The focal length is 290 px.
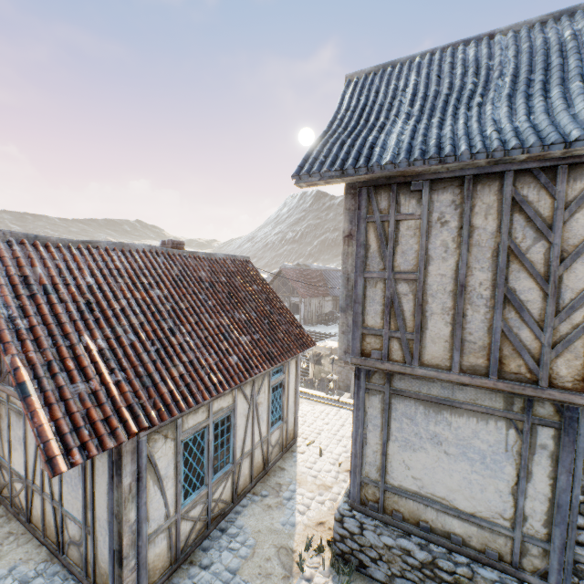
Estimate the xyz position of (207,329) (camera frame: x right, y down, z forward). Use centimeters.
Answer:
(-204, 91, 705)

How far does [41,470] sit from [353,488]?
6024mm

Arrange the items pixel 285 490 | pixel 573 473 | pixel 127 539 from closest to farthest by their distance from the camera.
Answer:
pixel 573 473, pixel 127 539, pixel 285 490

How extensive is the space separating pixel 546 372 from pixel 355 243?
9.98ft

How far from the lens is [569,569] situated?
4.10m

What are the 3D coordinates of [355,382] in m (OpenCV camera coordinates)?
(1.19, 1.71, 5.49)

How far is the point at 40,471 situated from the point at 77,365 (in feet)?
9.87

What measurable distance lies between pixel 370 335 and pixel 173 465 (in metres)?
4.15

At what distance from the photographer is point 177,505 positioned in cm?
527

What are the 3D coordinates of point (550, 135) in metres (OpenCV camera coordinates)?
(2.86, -1.73, 3.23)

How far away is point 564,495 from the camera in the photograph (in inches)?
161

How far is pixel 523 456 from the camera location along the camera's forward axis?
4293mm

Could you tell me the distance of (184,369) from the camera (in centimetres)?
584

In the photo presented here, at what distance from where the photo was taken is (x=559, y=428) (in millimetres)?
4086

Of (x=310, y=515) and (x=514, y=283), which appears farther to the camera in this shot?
(x=310, y=515)

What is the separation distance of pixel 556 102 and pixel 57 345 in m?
7.76

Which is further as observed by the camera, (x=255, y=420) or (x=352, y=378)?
(x=352, y=378)

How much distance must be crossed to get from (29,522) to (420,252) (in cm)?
923

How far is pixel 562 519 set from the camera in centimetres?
411

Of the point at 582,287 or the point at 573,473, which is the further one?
the point at 573,473

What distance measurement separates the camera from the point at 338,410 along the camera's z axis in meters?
11.8

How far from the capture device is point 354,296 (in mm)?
4789

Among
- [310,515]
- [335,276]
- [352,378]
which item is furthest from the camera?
[335,276]
